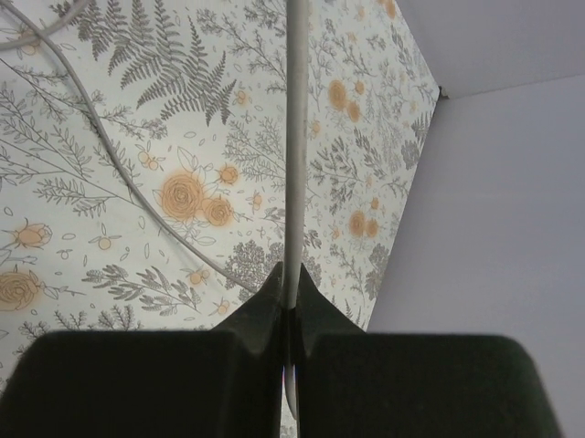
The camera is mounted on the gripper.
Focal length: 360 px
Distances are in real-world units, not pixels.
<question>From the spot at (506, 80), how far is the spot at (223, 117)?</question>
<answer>about 585 mm</answer>
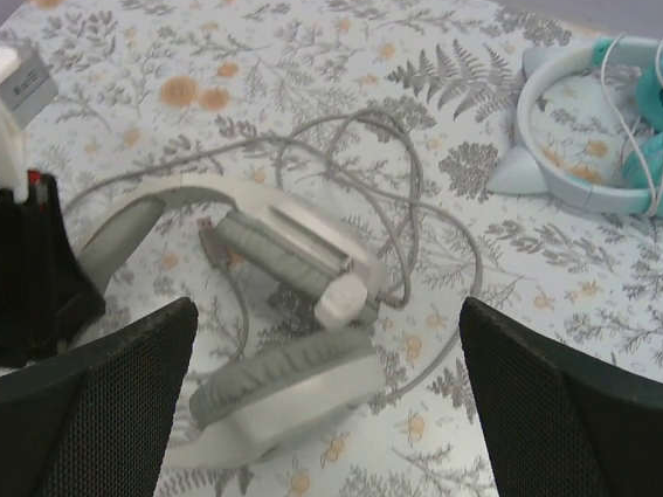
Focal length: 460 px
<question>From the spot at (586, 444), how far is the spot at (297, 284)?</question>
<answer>about 203 mm</answer>
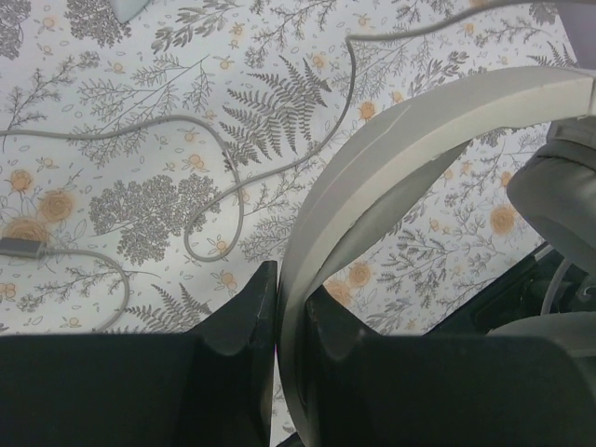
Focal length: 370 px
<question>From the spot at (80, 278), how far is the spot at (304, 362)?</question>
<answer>about 332 mm</answer>
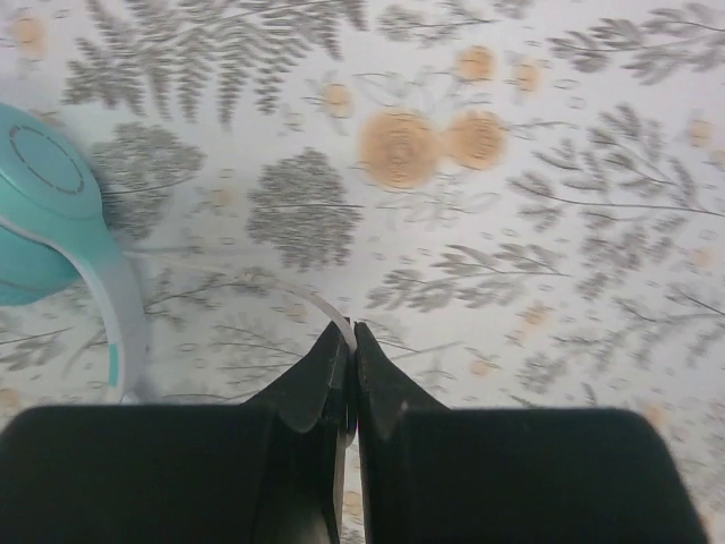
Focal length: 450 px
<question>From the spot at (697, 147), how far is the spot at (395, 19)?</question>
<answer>about 175 mm</answer>
